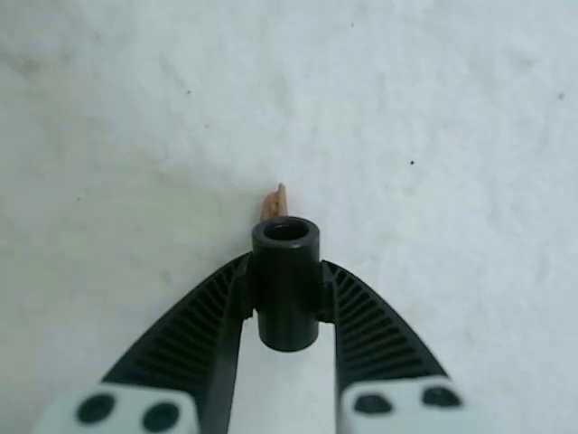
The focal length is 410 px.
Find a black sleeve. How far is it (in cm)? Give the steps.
Pixel: (286, 281)
Endpoints: (285, 216), (285, 351)
Apparent span = 351 - 216 = 135 px
Actual span ≈ 4.0 cm
Distance from the camera = focal length × actual span / apparent span = 410 × 4.0 / 135 = 12.1 cm
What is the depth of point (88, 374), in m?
0.136
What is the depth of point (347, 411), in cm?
7.2
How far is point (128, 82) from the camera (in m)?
0.123
